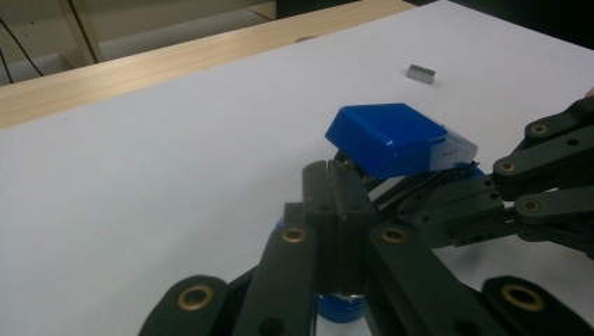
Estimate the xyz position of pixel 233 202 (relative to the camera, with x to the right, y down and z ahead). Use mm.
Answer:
(-36, 19, 170)

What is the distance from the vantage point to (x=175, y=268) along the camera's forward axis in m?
0.141

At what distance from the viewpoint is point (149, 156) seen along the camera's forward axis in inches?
7.40

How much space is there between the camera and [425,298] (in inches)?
1.99

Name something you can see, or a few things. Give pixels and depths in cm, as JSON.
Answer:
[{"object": "blue top cover", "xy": [392, 137], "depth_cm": 11.0}]

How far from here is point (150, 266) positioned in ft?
0.461

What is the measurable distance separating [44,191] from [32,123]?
6.5 cm

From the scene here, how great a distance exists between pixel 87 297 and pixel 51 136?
0.119 metres

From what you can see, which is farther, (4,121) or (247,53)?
(247,53)

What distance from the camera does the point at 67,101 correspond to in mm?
252

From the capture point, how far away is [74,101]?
0.828ft

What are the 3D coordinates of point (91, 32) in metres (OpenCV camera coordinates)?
(-0.758, -0.500, 1.112)

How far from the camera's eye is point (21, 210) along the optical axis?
155mm

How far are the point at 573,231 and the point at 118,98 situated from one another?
0.269 m

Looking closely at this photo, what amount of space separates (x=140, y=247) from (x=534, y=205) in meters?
0.164

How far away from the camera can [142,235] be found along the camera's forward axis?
15.1 centimetres

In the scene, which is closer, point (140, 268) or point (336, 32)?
point (140, 268)

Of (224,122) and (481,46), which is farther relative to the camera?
(481,46)
